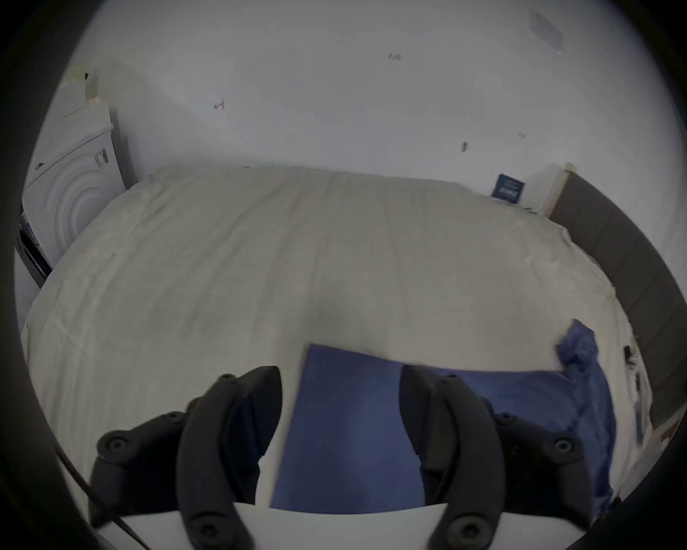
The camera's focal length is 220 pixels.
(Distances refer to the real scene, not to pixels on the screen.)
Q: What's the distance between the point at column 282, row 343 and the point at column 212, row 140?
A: 881 mm
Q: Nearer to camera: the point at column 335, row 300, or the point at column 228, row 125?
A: The point at column 335, row 300
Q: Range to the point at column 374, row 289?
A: 316 mm
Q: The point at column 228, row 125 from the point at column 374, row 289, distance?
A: 833 mm
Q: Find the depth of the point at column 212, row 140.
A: 655 mm
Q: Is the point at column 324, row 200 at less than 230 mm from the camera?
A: No
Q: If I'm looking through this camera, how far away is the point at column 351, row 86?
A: 544 mm
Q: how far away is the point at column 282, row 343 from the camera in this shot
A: 241 mm
